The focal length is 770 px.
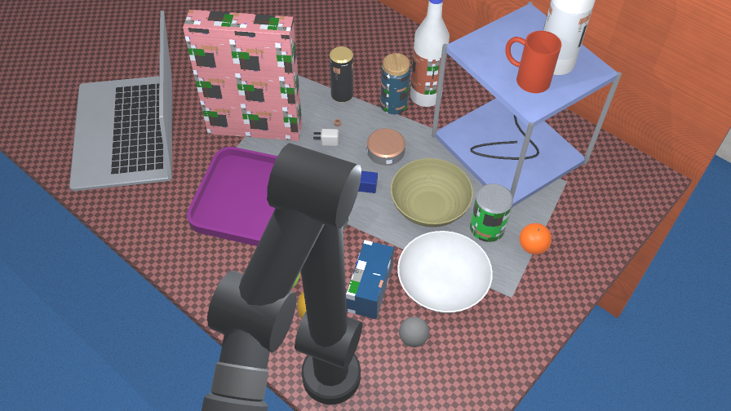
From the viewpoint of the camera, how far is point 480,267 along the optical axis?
5.002ft

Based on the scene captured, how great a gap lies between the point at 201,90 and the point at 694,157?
107.7cm

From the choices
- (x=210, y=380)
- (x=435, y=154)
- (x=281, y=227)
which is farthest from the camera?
(x=210, y=380)

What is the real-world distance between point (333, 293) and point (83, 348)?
1334mm

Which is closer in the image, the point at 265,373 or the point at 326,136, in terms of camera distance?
the point at 265,373

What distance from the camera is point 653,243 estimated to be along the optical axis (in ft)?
6.341

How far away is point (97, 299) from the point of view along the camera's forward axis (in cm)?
225.5

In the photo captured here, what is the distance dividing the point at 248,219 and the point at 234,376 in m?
0.692

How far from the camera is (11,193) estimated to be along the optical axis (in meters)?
2.478

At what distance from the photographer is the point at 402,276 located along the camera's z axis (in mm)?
1504

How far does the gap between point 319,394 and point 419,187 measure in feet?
1.713

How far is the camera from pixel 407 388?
140.3 cm

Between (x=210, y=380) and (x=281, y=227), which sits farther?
(x=210, y=380)

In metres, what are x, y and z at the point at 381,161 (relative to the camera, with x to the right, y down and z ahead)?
(0.035, -0.096, 1.695)

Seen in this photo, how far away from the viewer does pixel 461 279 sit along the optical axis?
1.533 m

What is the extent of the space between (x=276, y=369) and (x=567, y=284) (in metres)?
0.596

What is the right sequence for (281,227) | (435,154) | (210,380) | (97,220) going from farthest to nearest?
(210,380)
(435,154)
(97,220)
(281,227)

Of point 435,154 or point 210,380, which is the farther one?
point 210,380

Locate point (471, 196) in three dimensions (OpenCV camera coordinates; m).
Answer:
(0.220, -0.019, 1.593)

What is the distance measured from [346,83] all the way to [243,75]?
10.69 inches

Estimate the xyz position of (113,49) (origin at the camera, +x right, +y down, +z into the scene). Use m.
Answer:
(-0.627, -0.389, 1.917)

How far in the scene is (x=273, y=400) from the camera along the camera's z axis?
2079 mm

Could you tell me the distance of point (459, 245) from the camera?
155.2 centimetres
